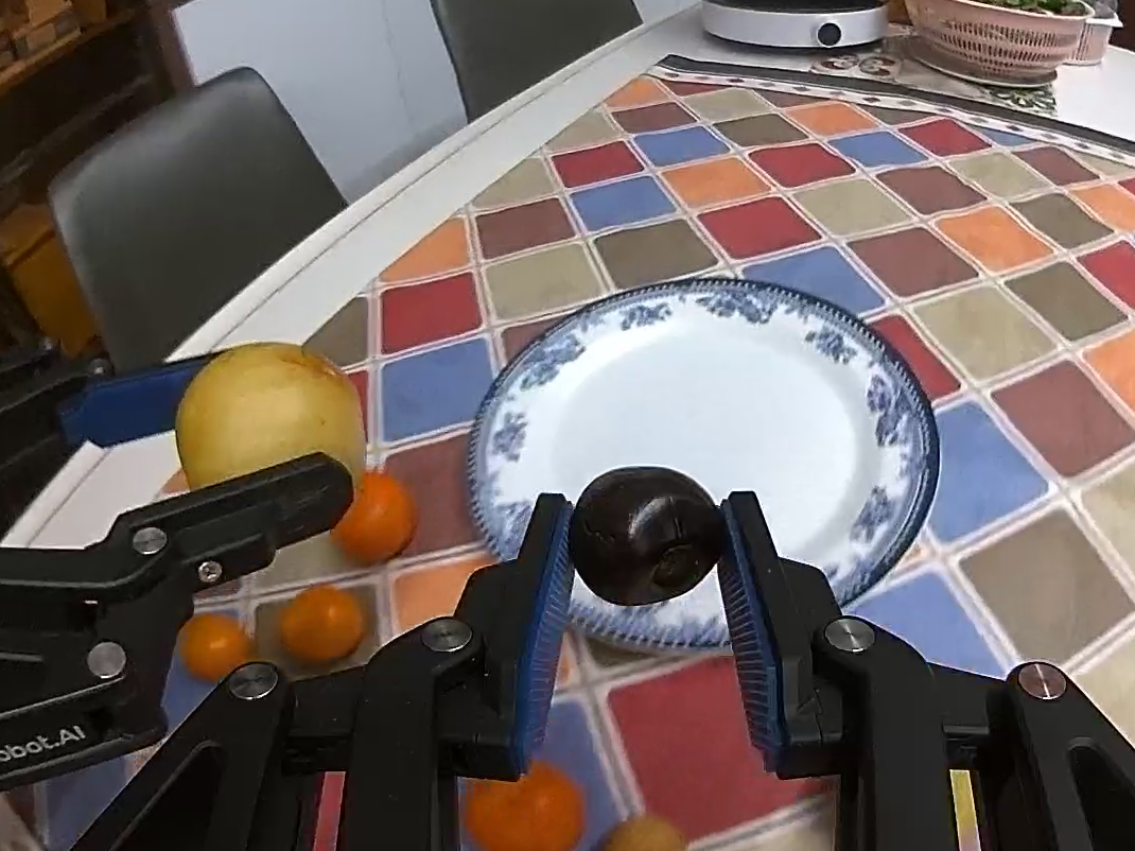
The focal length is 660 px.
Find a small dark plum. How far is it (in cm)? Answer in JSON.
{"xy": [644, 526], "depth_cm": 10.9}
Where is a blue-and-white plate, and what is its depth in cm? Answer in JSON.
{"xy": [762, 388], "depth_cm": 32.4}
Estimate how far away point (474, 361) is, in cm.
36.7
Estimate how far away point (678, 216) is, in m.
0.463
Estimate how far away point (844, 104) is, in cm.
60.0
